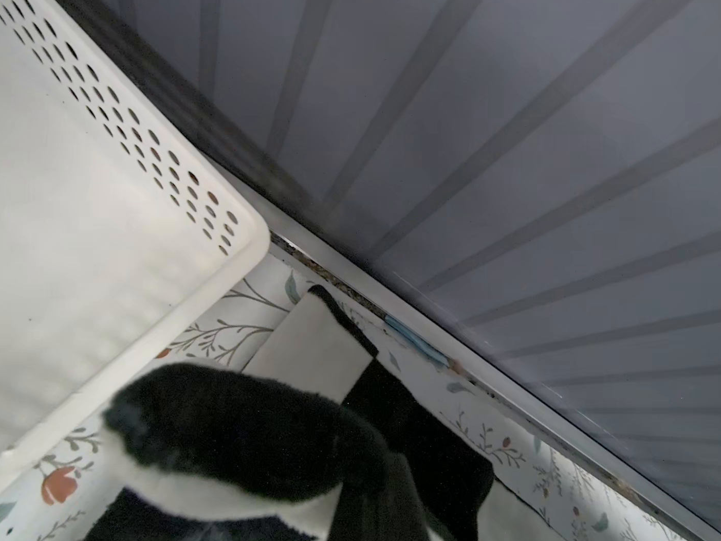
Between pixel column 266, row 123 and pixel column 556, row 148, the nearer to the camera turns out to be pixel column 556, row 148.
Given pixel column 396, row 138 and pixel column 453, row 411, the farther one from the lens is pixel column 453, row 411.
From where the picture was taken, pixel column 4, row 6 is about 8.8 in away.
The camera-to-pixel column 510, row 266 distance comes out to 9.9 in.
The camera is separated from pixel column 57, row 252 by 8.7 in.
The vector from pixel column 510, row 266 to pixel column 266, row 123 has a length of 7.9 in.
